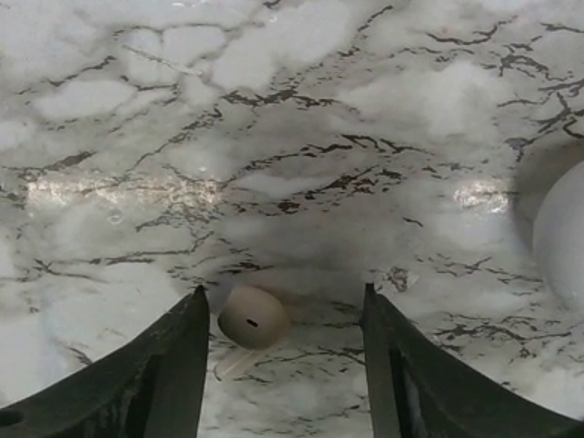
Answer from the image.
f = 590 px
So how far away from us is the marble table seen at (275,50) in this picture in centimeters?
12.9 cm.

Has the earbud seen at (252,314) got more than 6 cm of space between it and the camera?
Yes.

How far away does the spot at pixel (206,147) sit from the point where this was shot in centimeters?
13.9 cm.

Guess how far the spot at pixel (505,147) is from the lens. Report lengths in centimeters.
13.1 cm.

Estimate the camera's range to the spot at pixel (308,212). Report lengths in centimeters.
14.3 cm.

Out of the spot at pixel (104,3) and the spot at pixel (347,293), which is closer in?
The spot at pixel (104,3).

